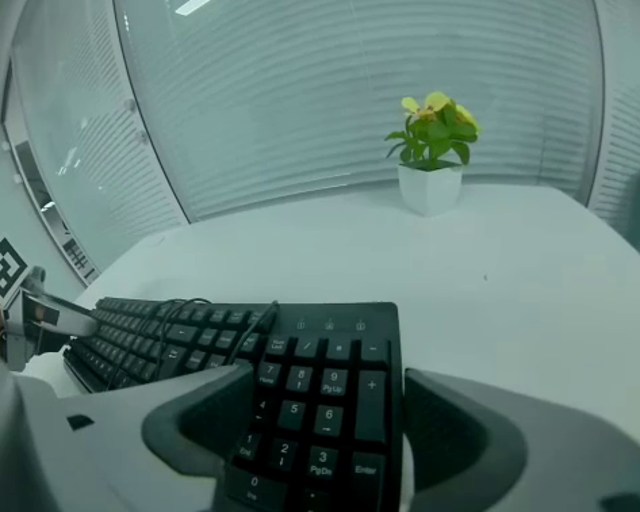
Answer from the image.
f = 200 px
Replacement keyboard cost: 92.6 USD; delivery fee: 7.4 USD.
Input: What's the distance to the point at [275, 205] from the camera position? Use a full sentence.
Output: The point at [275, 205] lies at roughly 43.3cm from the camera.
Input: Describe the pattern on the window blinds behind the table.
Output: Thin horizontal stripes
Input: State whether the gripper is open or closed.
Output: Open, around a keyboard
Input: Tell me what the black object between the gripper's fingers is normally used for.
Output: It is a keyboard, normally used for typing text and numbers into a computer.
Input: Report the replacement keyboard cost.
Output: The replacement keyboard cost is 92.6 USD.
